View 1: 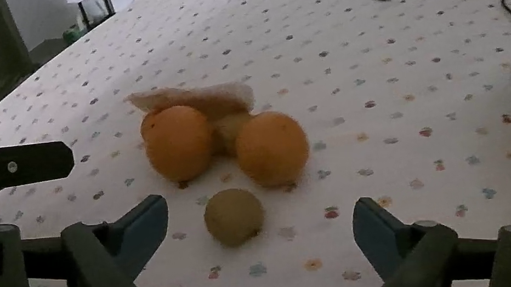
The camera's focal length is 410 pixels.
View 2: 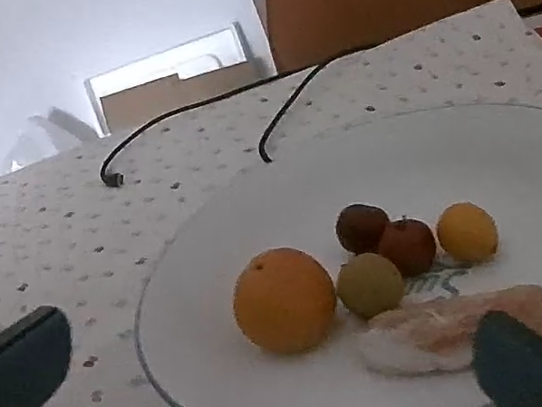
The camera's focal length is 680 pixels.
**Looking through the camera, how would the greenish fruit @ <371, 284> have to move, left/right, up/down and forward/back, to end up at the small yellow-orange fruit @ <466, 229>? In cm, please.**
right by 4cm, up by 2cm, forward by 1cm

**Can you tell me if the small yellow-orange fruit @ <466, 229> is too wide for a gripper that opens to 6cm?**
no

